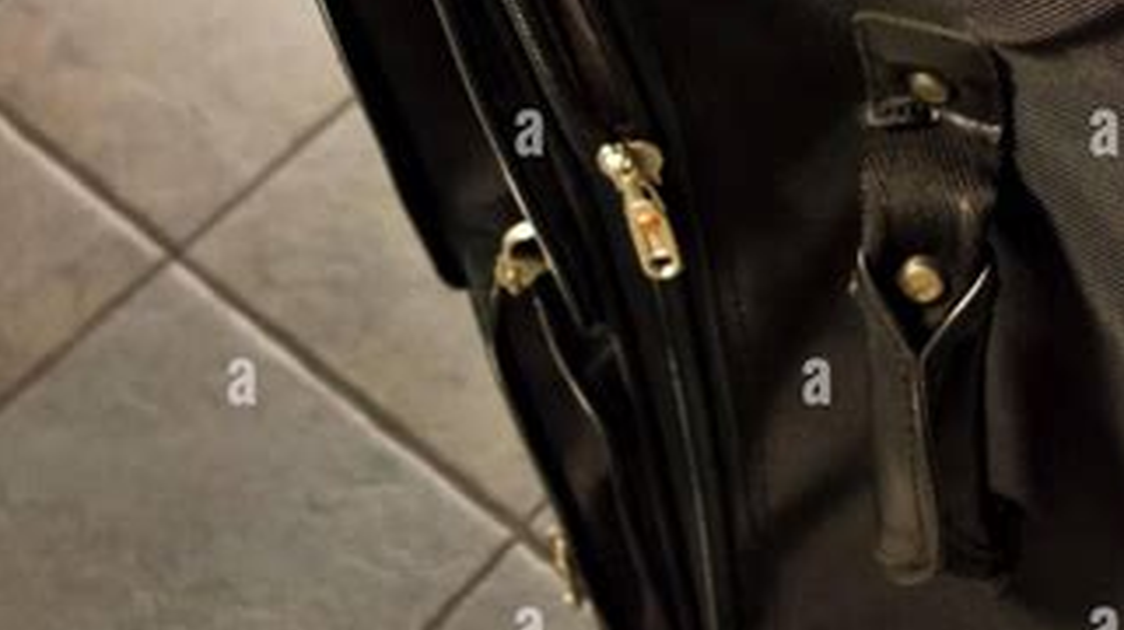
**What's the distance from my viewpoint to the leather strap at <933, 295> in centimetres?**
86.8 centimetres.

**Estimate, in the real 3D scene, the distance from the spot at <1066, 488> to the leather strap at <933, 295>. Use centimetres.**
12.2 centimetres.

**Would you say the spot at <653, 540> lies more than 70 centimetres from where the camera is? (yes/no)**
Yes.

